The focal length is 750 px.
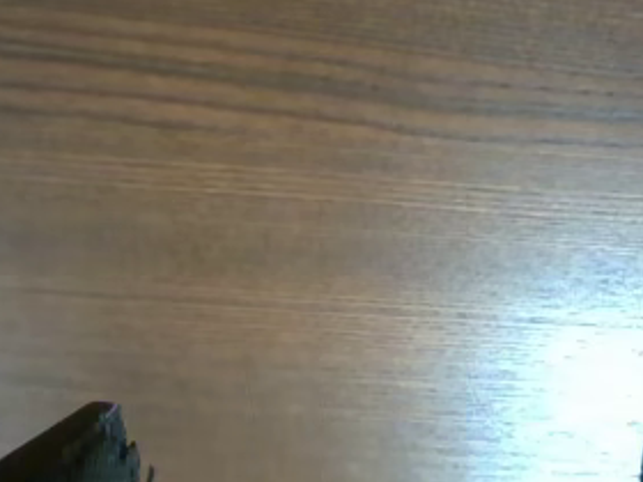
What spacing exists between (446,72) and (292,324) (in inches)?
4.47

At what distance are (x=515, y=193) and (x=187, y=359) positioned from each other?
0.143 metres

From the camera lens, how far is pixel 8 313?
29.6cm

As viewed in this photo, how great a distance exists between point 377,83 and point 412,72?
0.013m

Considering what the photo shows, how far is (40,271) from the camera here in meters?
0.290

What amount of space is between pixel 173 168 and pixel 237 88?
1.50 inches

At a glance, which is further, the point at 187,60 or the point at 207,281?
the point at 207,281

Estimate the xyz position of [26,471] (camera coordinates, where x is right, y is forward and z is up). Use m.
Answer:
(-0.029, 0.077, -0.022)

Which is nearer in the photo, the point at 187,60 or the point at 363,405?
the point at 187,60

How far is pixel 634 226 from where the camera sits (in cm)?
27.8

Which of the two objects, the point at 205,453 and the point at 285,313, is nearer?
the point at 285,313

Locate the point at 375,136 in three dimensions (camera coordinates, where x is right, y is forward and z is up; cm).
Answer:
(2.0, 26.7, 3.8)

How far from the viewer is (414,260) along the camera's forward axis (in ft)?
0.934

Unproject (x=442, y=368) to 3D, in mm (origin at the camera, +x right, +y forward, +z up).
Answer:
(49, 302, -51)

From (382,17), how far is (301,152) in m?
0.056

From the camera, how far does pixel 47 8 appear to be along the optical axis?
9.95 inches

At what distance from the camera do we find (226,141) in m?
0.269

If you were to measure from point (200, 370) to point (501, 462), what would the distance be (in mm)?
132

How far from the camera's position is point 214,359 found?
0.302m

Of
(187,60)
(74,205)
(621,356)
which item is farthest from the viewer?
(621,356)

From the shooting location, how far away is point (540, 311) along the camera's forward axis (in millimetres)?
292

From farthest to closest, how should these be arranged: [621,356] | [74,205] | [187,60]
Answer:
[621,356]
[74,205]
[187,60]

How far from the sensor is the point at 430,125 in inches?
10.41
